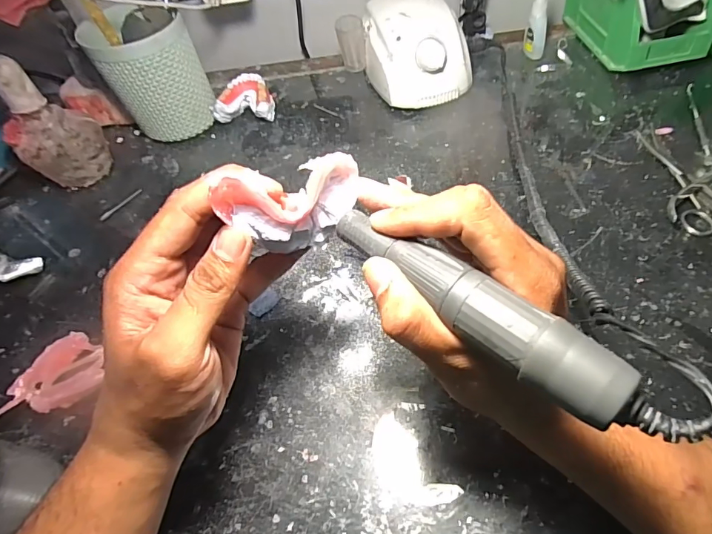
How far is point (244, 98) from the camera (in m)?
0.489
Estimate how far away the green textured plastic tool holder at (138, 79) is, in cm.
46.8
